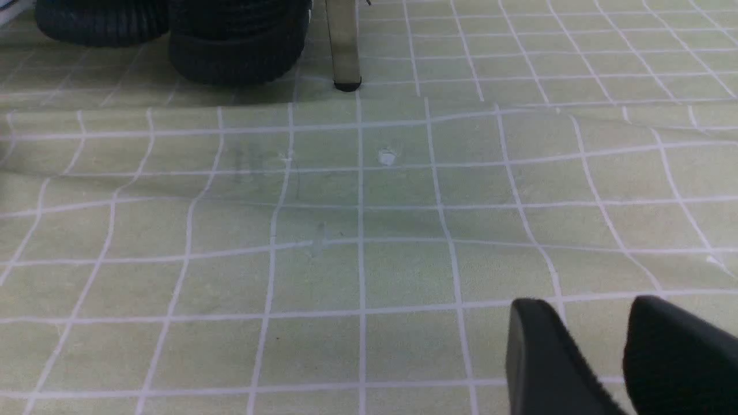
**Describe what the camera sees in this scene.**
A pale, greenish surface with a grid of white lines fills most of the view, and it looks rippled in places. Dark, rounded, ribbed objects and a light-coloured post with a black foot are at the top. Two dark gripper fingers reach in from the bottom right.

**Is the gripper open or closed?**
The gripper is open, with a gap between its two fingers.

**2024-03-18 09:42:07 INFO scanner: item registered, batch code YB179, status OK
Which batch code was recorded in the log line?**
YB179

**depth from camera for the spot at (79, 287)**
The estimated depth of the spot at (79, 287) from the camera is 0.275 metres.

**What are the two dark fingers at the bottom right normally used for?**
Gripping and picking things up

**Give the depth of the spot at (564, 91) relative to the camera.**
In this image, the depth of the spot at (564, 91) is roughly 0.393 metres.

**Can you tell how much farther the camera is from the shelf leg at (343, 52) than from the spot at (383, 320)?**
The difference in camera distance, the shelf leg at (343, 52) minus the spot at (383, 320), is 0.136 metres.

